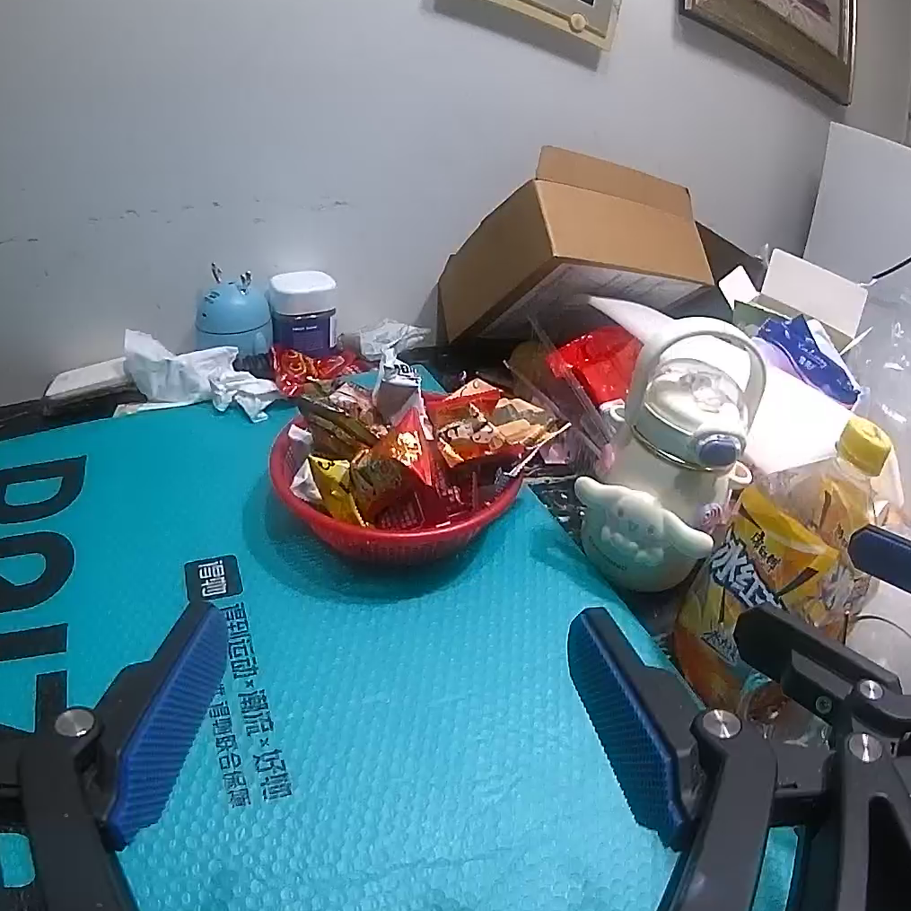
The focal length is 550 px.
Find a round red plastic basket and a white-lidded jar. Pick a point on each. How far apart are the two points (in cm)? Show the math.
Round red plastic basket: at (367, 545), depth: about 34.0 cm
White-lidded jar: at (302, 297), depth: about 55.5 cm
Difference in the image plane: about 23.9 cm
Depth difference = 55.5 - 34.0 = 21.5 cm
Distance = sqrt(difference in the image plane^2 + depth difference^2) = sqrt(23.9^2 + 21.5^2) = 32.1 cm
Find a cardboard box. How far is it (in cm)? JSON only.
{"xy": [591, 224], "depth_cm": 46.3}
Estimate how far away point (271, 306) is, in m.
0.570
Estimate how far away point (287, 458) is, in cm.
39.6
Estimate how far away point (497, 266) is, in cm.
52.6
